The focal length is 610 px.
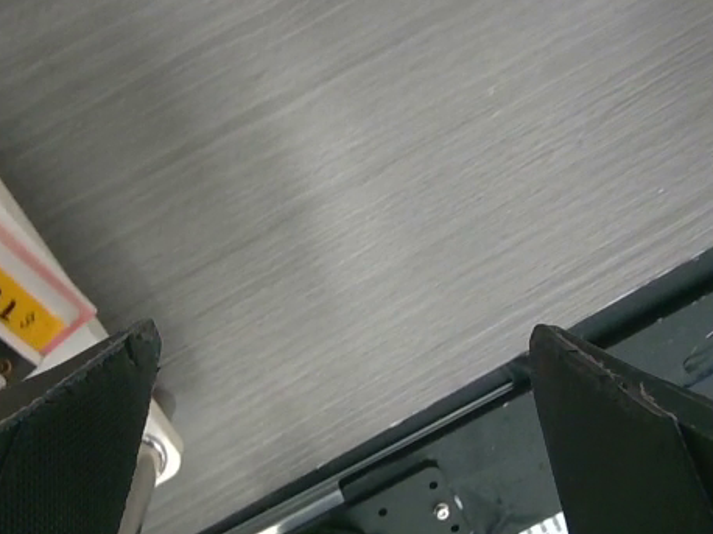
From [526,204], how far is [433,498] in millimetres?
220

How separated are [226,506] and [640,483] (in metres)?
0.378

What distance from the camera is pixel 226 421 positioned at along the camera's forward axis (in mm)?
408

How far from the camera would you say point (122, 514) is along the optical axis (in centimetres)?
12.2

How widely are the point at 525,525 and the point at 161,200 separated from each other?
1.147ft

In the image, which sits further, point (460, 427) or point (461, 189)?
point (460, 427)

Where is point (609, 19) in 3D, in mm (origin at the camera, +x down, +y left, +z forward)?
(-162, -166, 393)

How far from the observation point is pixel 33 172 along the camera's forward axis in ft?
1.175

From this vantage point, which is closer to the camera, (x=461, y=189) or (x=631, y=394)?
(x=631, y=394)

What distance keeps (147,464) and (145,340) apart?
0.218 m

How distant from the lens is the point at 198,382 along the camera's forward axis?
1.312ft

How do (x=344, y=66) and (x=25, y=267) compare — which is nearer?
(x=25, y=267)

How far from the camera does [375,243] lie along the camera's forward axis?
399mm

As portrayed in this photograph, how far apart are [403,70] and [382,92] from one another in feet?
0.063

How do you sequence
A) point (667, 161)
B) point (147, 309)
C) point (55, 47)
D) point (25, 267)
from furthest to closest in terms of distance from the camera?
point (667, 161)
point (147, 309)
point (55, 47)
point (25, 267)

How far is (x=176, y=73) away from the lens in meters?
0.359

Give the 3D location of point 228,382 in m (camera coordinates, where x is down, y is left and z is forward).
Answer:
(0.075, 0.084, 0.403)

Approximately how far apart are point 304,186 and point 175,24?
0.121 metres

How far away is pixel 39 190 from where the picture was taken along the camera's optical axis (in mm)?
361

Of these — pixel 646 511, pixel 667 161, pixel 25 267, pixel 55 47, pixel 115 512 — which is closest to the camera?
pixel 646 511

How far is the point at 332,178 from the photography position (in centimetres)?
38.6

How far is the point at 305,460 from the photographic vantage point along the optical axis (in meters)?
0.424

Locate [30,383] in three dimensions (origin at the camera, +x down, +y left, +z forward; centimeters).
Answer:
(2.0, 5.5, 10.3)
